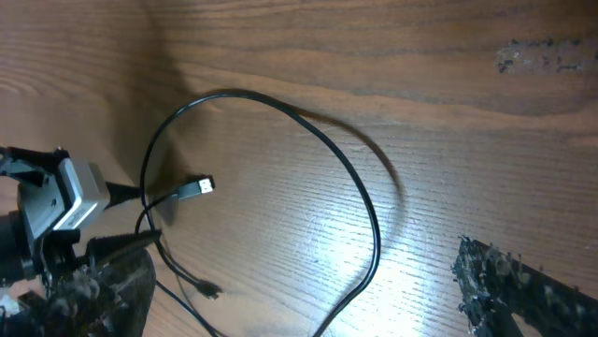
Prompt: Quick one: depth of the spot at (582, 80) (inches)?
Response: Maybe 6.2 inches.

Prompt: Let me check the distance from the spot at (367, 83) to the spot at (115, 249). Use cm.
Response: Close to 26.1 centimeters.

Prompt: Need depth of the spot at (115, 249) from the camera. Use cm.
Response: Close to 27.5 centimeters.

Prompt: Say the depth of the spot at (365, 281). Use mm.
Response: Estimated at 238 millimeters.

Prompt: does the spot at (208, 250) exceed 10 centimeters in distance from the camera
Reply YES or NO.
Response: YES.

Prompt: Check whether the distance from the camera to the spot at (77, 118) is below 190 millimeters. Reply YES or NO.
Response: NO.

